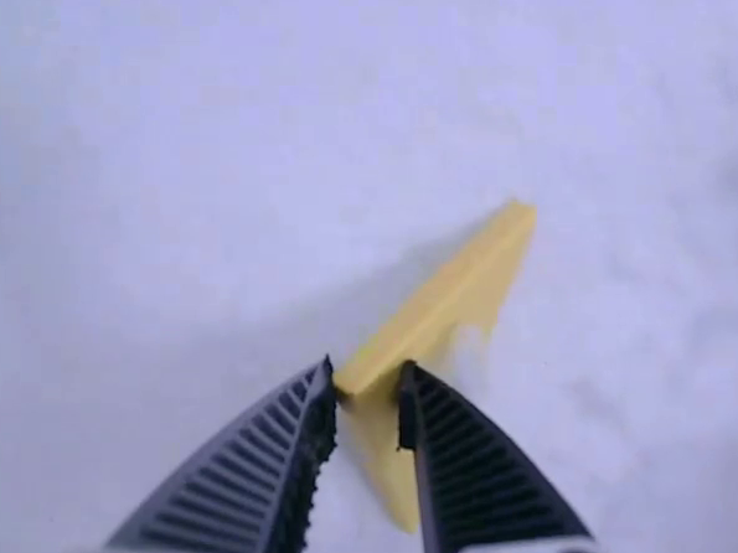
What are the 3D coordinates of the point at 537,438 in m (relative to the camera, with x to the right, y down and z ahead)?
(0.045, 0.043, 0.147)

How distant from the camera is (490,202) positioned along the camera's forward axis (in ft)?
0.447

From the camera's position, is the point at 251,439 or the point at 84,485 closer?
the point at 251,439

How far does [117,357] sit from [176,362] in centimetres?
1.6

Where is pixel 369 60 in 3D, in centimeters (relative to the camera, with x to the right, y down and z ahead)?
(0.0, -5.0, 13.1)

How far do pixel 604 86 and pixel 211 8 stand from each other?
0.303ft

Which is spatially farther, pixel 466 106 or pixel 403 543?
pixel 403 543

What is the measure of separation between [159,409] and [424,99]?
10.5 centimetres

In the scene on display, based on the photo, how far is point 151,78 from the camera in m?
0.134

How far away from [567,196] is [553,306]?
0.090ft

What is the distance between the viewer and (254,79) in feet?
0.435

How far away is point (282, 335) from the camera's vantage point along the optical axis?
14.3 cm

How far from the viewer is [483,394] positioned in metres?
0.146

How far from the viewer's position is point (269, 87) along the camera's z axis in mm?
133

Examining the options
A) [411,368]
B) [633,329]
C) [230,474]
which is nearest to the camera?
[230,474]

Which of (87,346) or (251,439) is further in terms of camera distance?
(87,346)

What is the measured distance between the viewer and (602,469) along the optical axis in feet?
0.481

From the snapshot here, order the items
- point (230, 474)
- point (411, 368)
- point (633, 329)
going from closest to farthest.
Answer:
point (230, 474) < point (411, 368) < point (633, 329)

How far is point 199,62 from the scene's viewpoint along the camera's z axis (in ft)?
0.434

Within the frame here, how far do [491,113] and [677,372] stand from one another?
80 millimetres

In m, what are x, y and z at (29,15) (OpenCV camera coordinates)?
(-0.080, -0.062, 0.134)

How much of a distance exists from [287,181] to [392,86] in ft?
0.110

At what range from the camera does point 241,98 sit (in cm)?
13.4
